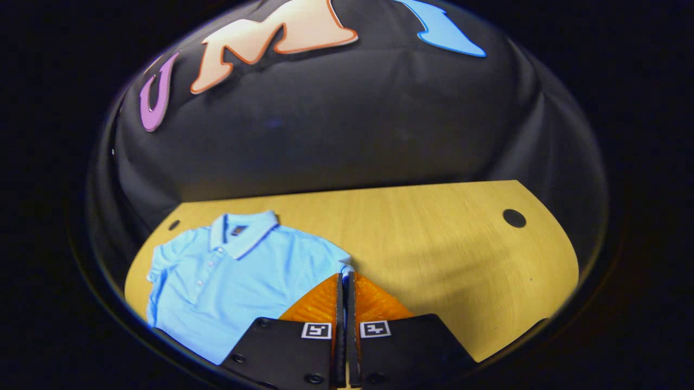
what is distance of the surface at column 390, row 169 to the camera
Answer in a sentence. -> The surface at column 390, row 169 appears at a camera distance of 32.0 centimetres.
How far away does the surface at column 329, row 128 sit from the point where this was shot? Answer in a sentence. -> The range from the camera to the surface at column 329, row 128 is 27.5 centimetres.
From the camera's point of view, is the surface at column 374, row 116 or the surface at column 422, row 267 farther away? Answer in a sentence. -> Of the surface at column 422, row 267 and the surface at column 374, row 116, the one with the larger depth is the surface at column 374, row 116.
Camera-to-surface at column 331, row 293 range? Answer in a sentence. -> The z-distance from the camera to the surface at column 331, row 293 is 10.3 centimetres.
I want to know how far the surface at column 442, row 221 is from the camera. Answer in a sentence. -> The range from the camera to the surface at column 442, row 221 is 22.2 centimetres.
What is the distance between the surface at column 390, row 169 and the surface at column 331, row 293, measured point to point? Answer in a sentence. -> The 3D distance between the surface at column 390, row 169 and the surface at column 331, row 293 comes to 27.3 centimetres.
